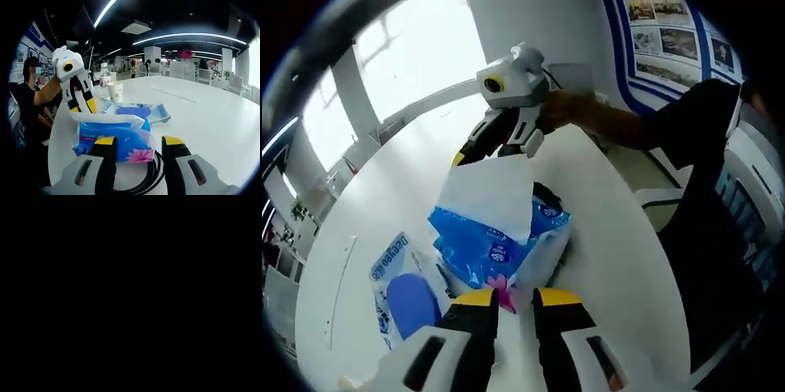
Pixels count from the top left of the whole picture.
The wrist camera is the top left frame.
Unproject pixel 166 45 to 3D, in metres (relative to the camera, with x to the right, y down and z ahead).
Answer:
(1.664, -3.087, 4.113)

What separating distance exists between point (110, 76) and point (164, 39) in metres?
4.58

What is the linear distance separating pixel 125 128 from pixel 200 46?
5423 millimetres

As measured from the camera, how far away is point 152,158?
106 millimetres

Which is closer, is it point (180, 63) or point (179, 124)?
point (179, 124)

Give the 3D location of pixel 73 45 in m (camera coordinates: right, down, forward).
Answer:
(-1.253, -1.042, 1.085)

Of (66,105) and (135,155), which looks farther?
(66,105)

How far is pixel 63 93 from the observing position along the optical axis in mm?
154

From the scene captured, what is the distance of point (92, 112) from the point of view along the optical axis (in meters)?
0.17

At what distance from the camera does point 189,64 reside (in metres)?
1.22

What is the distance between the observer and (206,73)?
1.79m

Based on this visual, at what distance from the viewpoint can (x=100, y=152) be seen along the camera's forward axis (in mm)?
68

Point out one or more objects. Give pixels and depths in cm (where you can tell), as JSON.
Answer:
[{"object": "white table", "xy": [211, 121]}, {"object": "water bottle", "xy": [104, 79]}, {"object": "paper cup", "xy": [116, 92], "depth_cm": 34.1}]

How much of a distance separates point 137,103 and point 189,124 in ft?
0.72

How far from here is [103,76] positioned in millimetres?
368

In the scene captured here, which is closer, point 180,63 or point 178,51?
point 180,63

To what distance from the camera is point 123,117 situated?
0.11 m

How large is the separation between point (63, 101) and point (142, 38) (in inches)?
183.25
